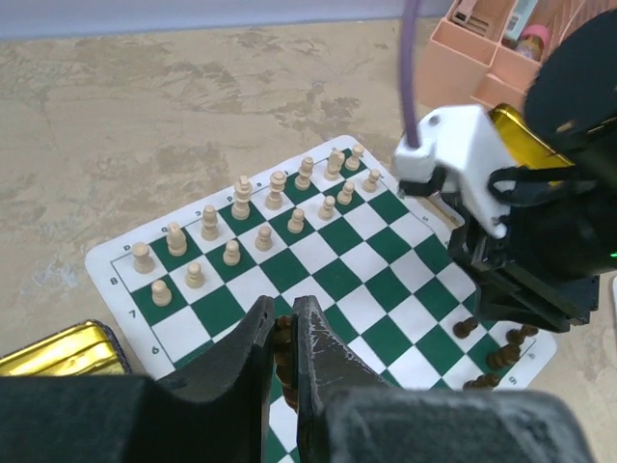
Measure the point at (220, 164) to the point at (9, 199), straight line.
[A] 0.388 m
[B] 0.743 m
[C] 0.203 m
[C]
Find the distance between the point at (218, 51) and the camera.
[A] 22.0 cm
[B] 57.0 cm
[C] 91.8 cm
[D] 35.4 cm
[B]
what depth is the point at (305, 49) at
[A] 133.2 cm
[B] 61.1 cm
[B]
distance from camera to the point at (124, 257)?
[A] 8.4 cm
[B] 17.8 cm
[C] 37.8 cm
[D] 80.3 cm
[C]
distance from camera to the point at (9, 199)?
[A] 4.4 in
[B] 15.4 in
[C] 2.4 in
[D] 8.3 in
[B]
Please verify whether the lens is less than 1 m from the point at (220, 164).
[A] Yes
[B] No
[A]
